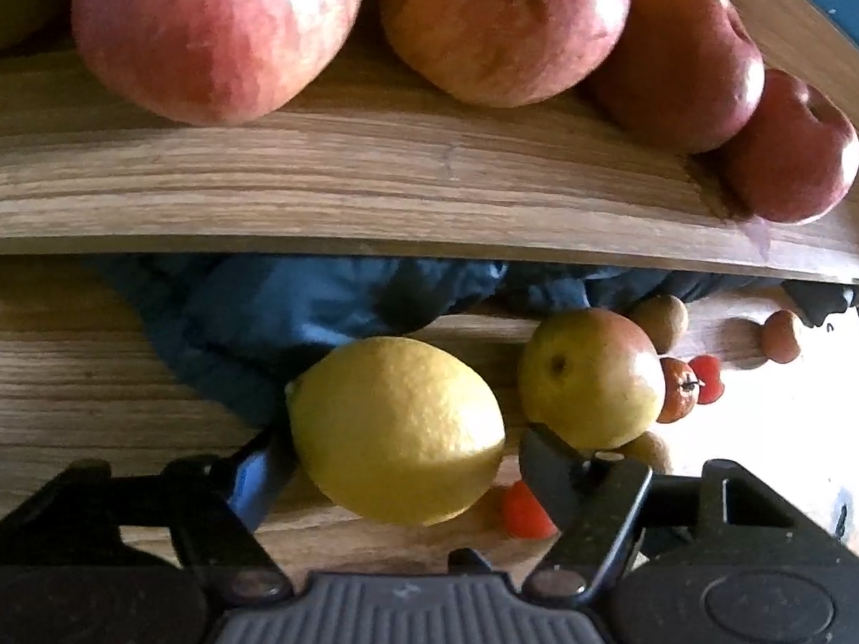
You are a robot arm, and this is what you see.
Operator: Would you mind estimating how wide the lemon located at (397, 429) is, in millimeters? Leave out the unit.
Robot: 55
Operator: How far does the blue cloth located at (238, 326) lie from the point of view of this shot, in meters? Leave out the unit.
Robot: 0.141
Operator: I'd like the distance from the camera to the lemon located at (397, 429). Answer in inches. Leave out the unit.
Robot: 4.7
